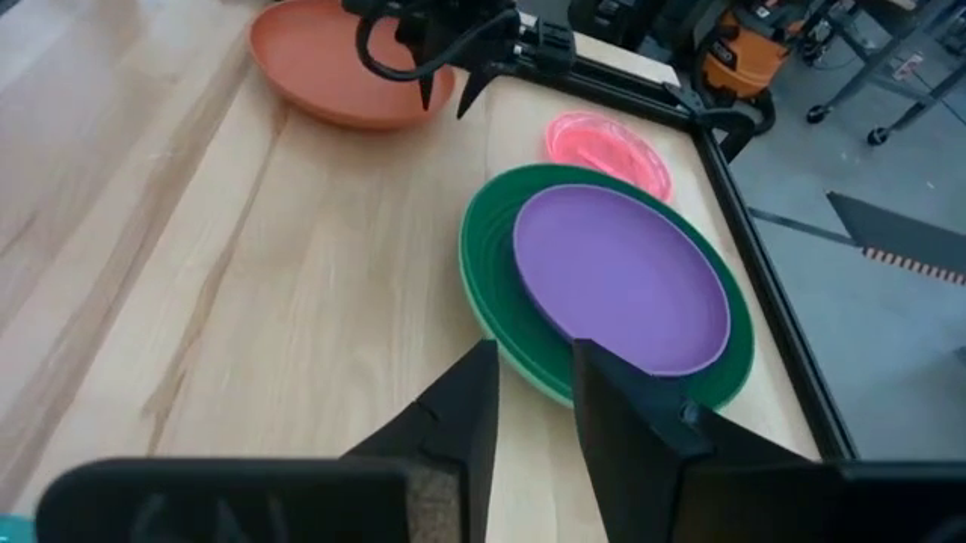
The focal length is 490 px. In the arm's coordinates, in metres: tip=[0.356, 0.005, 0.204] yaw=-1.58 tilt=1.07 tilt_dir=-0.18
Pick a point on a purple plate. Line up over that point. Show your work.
Purple plate: pixel (619, 278)
Spot straight below the gripper: below the picture
Gap right in the picture ~ 0.168 m
Gap up in the picture ~ 0.210 m
Picture right, in the arm's axes = (cos(yaw), sin(yaw)) = (cos(-1.58), sin(-1.58)) = (-0.009, -1.000)
Picture up, in the arm's axes = (-sin(yaw), cos(yaw)) = (1.000, -0.009)
Move = gap right * picture right + gap up * picture up = 0.168 * (-0.009, -1.000) + 0.210 * (1.000, -0.009) = (0.208, -0.170) m
New position = tip + move = (0.356, 0.005) + (0.208, -0.170) = (0.564, -0.165) m
Distance to move = sqrt(0.208**2 + (-0.170)**2) = 0.269 m
Lined up to begin with (within 0.02 m)? 0.269 >= 0.02, so no
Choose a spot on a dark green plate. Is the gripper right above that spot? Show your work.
Dark green plate: pixel (535, 349)
Spot straight below the gripper: below the picture
Gap right in the picture ~ 0.077 m
Gap up in the picture ~ 0.113 m
Picture right, in the arm's axes = (cos(yaw), sin(yaw)) = (cos(-1.58), sin(-1.58)) = (-0.009, -1.000)
Picture up, in the arm's axes = (-sin(yaw), cos(yaw)) = (1.000, -0.009)
Move = gap right * picture right + gap up * picture up = 0.077 * (-0.009, -1.000) + 0.113 * (1.000, -0.009) = (0.112, -0.078) m
New position = tip + move = (0.356, 0.005) + (0.112, -0.078) = (0.468, -0.073) m
Distance to move = sqrt(0.112**2 + (-0.078)**2) = 0.136 m
Lined up (within 0.02 m)? 0.136 >= 0.02, so no
